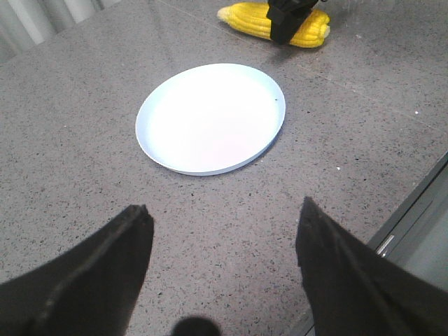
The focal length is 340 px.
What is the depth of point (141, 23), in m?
0.617
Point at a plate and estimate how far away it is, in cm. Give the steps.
Location: (215, 115)
Endpoints: (135, 132), (285, 107)
Size in pixels = √((285 − 135)² + (132 − 107)²) = 152 px
Actual size ≈ 17.9 cm
Depth = focal length × actual size / size in pixels = 340 × 17.9 / 152 = 40.0 cm
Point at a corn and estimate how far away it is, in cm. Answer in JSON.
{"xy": [246, 17], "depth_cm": 52.2}
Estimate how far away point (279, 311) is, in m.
0.280
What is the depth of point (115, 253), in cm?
8.9
